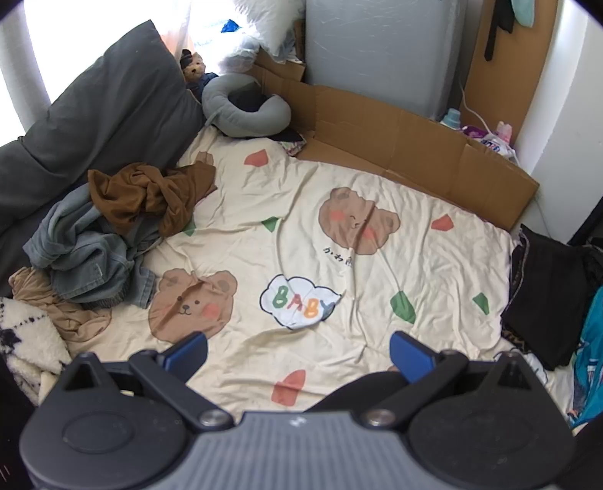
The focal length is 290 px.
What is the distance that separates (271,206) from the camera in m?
0.698

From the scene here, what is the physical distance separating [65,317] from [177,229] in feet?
1.106

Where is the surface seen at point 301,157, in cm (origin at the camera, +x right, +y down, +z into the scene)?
(0.0, -28.1, 88.6)

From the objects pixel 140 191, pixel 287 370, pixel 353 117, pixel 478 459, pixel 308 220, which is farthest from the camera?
pixel 353 117

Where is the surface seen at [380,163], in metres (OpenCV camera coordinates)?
(0.250, -0.259, 0.855)

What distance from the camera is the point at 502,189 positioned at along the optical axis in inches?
23.62

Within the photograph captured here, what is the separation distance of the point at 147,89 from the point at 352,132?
0.626 metres

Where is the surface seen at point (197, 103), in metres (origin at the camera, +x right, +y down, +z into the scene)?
(-0.317, -0.442, 0.760)

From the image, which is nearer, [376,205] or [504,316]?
[504,316]

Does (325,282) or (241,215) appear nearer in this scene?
(325,282)

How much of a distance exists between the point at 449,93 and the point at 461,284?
24.23 inches

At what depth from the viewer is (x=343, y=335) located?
20.29 inches

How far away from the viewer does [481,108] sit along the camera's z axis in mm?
727

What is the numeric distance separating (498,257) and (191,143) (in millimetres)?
919

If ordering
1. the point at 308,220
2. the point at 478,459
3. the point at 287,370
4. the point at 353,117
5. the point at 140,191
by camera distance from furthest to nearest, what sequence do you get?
the point at 353,117, the point at 308,220, the point at 140,191, the point at 287,370, the point at 478,459

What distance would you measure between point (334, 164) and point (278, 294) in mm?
488

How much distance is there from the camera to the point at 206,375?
44.3 centimetres

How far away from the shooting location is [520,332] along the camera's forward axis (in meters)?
0.473

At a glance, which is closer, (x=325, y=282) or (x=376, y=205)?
(x=325, y=282)

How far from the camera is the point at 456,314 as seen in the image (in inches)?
20.91

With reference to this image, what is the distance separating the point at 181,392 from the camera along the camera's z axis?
6.5 centimetres

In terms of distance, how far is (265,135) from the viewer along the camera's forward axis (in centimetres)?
80.3

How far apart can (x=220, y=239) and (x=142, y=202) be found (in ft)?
0.668
